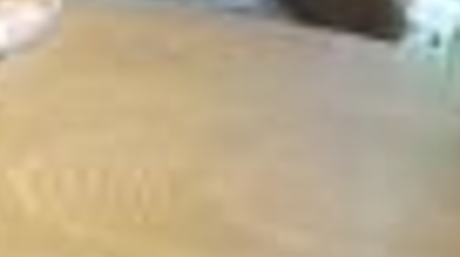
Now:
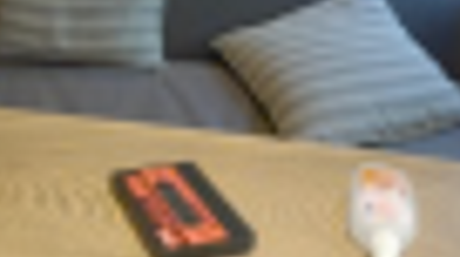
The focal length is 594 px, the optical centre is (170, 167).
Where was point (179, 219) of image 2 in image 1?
out of view
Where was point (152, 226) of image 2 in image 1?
out of view
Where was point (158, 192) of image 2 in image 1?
out of view
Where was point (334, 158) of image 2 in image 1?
out of view
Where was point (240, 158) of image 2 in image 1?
out of view
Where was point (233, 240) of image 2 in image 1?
out of view
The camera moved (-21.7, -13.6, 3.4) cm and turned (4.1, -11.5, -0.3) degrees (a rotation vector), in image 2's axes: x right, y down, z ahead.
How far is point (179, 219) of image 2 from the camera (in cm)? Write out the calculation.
Match in image 1: out of view, so can't triangulate
Depth by eye: about 45.9 cm
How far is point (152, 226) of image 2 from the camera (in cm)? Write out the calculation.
Match in image 1: out of view, so can't triangulate
Depth by eye: about 44.8 cm
